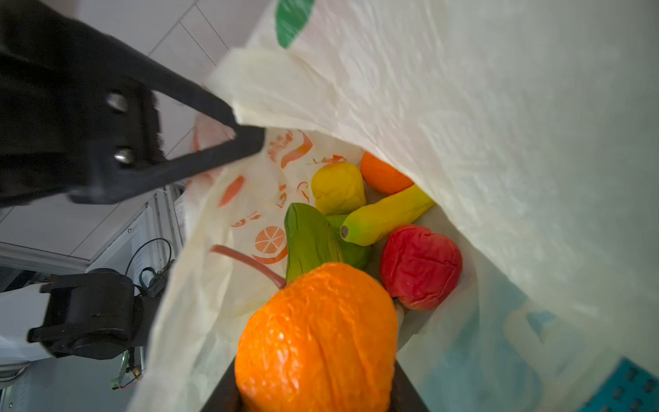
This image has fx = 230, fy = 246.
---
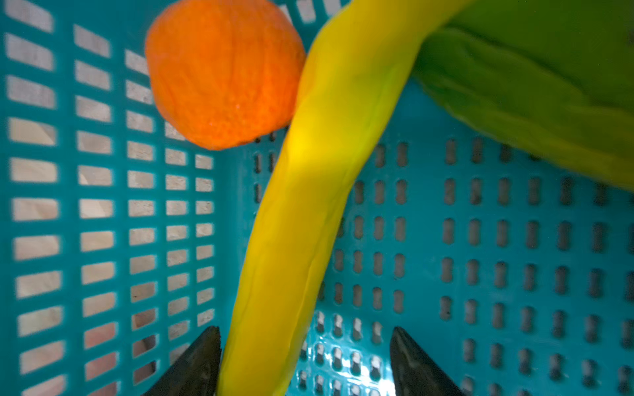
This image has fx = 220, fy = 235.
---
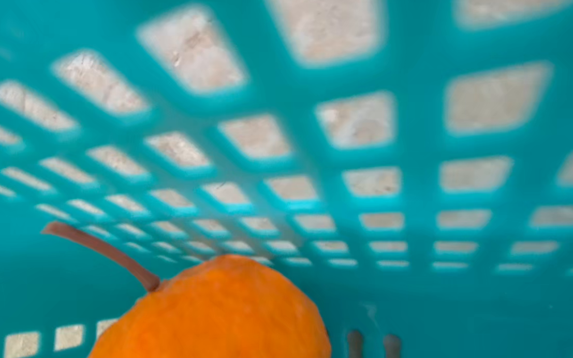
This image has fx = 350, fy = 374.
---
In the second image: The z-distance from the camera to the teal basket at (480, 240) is 91mm.
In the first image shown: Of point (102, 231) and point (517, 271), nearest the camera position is point (517, 271).
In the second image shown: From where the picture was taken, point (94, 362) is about 84mm away.
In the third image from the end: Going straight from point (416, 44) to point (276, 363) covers 92mm.
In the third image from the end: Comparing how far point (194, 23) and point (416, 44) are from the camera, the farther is point (194, 23).
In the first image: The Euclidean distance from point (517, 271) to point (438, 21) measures 70mm.
